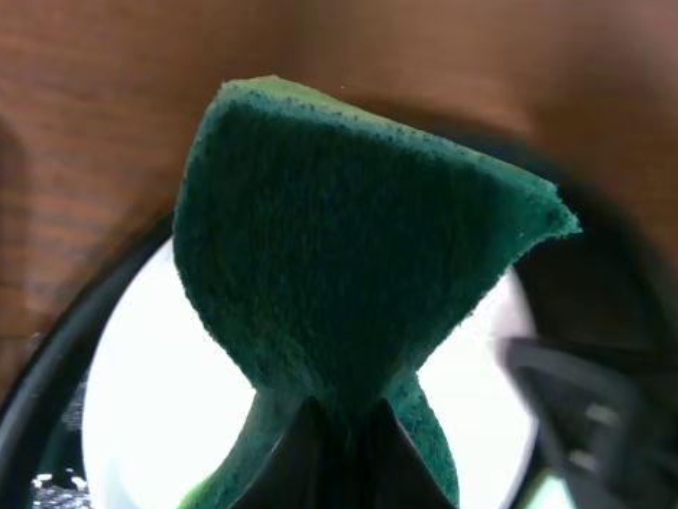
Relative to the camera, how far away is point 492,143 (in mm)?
226

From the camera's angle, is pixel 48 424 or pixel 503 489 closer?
pixel 48 424

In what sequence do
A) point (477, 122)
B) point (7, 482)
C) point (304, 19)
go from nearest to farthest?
point (7, 482) → point (304, 19) → point (477, 122)

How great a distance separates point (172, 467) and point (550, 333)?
0.627 feet

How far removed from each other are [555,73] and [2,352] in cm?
28.3

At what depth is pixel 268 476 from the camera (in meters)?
0.06

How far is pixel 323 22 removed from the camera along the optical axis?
0.21 metres

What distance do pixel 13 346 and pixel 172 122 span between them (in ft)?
0.34

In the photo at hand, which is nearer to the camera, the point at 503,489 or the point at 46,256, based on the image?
the point at 46,256

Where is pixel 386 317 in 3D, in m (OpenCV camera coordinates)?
(0.009, 0.012, 0.090)

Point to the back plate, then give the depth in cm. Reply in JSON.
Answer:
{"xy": [168, 415], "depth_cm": 18.0}

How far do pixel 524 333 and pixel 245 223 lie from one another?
0.17 m

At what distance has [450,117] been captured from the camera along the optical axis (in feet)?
0.75

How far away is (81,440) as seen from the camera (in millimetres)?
173

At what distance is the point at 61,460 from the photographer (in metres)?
0.17

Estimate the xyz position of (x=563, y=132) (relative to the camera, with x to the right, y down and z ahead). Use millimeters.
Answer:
(120, -66, 250)

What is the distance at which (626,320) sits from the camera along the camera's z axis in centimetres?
26.1

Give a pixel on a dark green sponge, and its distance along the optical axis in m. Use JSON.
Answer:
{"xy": [356, 243], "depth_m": 0.089}

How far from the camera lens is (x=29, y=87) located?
173 mm
